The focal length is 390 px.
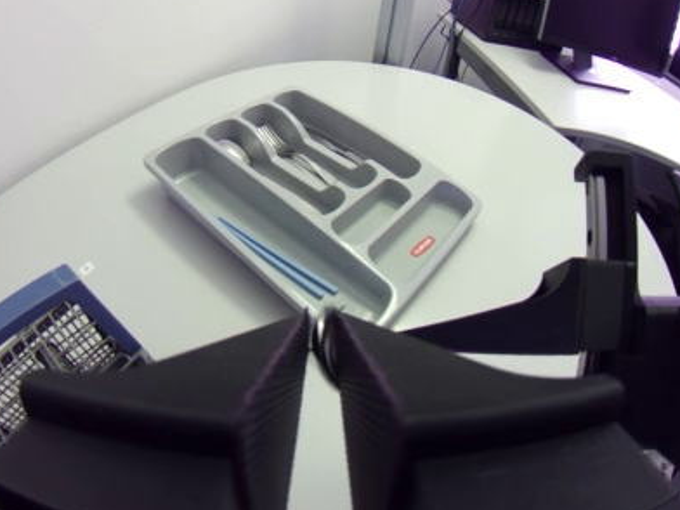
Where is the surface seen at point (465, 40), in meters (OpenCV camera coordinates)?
(0.410, -0.670, 1.073)

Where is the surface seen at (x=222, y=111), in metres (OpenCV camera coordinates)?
(-0.203, -0.247, 0.629)

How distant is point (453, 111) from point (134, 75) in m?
0.61

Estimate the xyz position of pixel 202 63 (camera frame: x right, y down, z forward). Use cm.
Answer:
(-27.6, -38.1, 68.6)

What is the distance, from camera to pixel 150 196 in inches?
19.02

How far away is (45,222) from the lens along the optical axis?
0.43 metres

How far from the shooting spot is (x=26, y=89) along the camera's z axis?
1.353 feet

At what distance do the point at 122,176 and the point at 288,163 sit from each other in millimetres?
250

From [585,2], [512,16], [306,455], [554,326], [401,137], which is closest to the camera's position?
[554,326]

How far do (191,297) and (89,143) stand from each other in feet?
1.24

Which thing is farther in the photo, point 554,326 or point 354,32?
point 354,32

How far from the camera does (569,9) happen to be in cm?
81.5

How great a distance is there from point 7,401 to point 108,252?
0.26 metres

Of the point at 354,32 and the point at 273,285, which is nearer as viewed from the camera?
the point at 273,285

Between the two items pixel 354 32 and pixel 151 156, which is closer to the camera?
pixel 151 156

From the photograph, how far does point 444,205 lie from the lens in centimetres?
52.6

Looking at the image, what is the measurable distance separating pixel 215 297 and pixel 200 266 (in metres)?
0.05

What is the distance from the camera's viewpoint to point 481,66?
1.08 m

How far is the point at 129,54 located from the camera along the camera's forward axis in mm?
540

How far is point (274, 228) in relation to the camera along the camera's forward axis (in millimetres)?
468

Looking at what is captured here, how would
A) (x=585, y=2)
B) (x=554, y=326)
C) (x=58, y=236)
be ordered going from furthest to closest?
1. (x=585, y=2)
2. (x=58, y=236)
3. (x=554, y=326)

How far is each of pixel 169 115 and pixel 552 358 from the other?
0.69 meters

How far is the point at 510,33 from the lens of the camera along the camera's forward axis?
103.9cm
